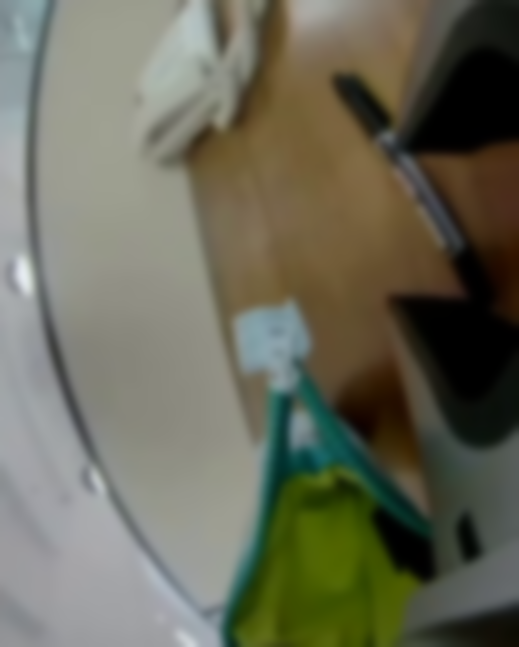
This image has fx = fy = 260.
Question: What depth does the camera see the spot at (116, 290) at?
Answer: About 37.9 centimetres

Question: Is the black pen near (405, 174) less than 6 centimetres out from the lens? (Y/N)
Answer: N

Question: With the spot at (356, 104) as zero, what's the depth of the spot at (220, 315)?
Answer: About 34.0 centimetres

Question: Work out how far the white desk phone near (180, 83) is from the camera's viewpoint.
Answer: About 18.6 centimetres

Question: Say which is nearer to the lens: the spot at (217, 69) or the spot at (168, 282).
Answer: The spot at (217, 69)

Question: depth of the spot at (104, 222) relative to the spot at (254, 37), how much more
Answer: About 22.6 centimetres

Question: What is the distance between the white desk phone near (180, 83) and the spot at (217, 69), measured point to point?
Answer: About 4.5 centimetres

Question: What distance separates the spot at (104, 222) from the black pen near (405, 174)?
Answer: About 40.8 centimetres

